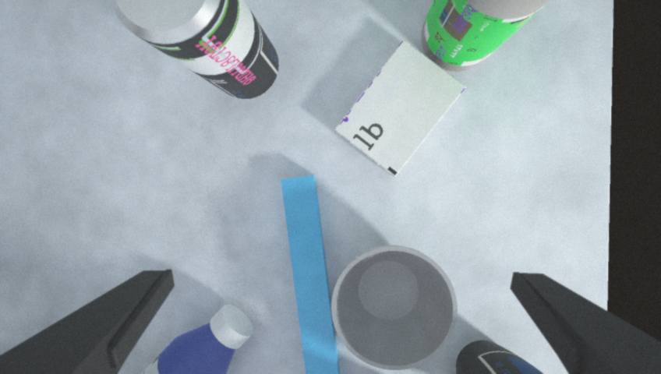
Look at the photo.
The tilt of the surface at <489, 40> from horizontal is 90°.
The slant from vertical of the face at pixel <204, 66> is 0°.
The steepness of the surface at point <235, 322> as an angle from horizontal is 90°.
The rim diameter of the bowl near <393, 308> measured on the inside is 0.078 m.
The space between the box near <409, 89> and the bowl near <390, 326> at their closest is 0.051 m.
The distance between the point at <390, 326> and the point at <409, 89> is 0.179 m.
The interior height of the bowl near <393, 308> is 0.041 m.
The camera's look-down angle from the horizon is 86°.
